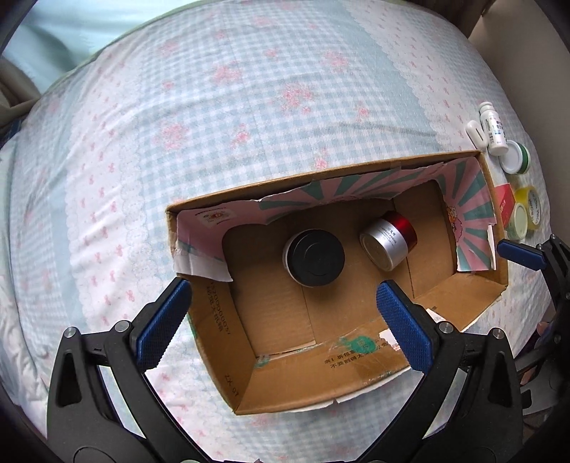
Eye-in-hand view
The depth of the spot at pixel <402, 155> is 25 cm.
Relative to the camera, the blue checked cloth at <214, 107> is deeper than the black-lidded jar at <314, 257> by 6 cm.
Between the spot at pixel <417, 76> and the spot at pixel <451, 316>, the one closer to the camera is the spot at pixel <451, 316>.
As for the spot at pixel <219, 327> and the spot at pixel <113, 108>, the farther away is the spot at pixel <113, 108>.
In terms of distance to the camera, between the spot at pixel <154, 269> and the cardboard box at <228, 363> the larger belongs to the spot at pixel <154, 269>.
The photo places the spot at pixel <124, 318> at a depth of 21 cm.
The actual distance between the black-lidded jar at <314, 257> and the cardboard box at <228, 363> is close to 12 cm.
